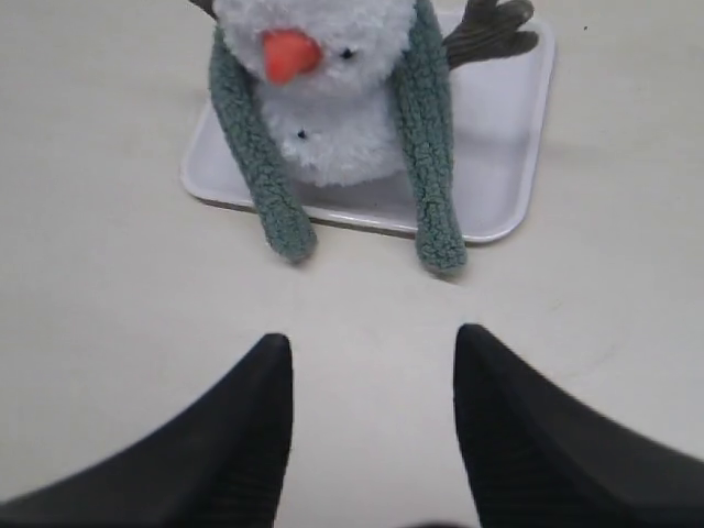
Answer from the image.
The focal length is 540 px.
1. Along the viewing direction, how far away is the surface at (x=132, y=154)? In centimetres, please. Digits only.
45.3
2. Is the surface at (x=48, y=250) nearer the camera than the surface at (x=278, y=322), or is it the reverse?
surface at (x=278, y=322)
3. How far away does the surface at (x=281, y=200) sit from the point where this was shot? In centimetres, please. Digits only.
34.2
4. How much more distant from the viewpoint is the surface at (x=398, y=448) than the surface at (x=526, y=482)? In centimetres, please. Digits only.
25.0
5. What's the range from the camera to the surface at (x=175, y=202)? In centimetres, please. Digits only.
42.5
